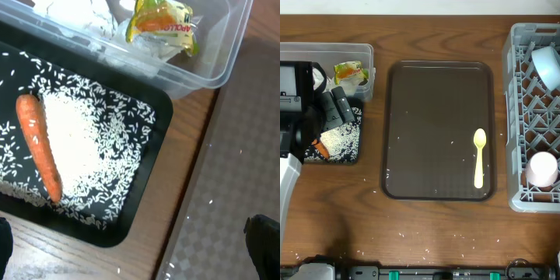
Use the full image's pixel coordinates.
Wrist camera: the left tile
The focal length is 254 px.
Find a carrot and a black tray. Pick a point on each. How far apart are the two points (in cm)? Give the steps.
Carrot: pixel (38, 148), depth: about 28.3 cm
Black tray: pixel (114, 230), depth: about 29.8 cm
Offset in the image plane: about 13.0 cm
Depth offset = 29.8 - 28.3 = 1.5 cm
Distance = sqrt(offset in the image plane^2 + depth offset^2) = sqrt(13.0^2 + 1.5^2) = 13.1 cm
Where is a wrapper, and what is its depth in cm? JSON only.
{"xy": [163, 18], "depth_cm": 30.2}
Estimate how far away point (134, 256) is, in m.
0.310
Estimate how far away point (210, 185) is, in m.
0.330
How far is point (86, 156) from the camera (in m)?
0.311
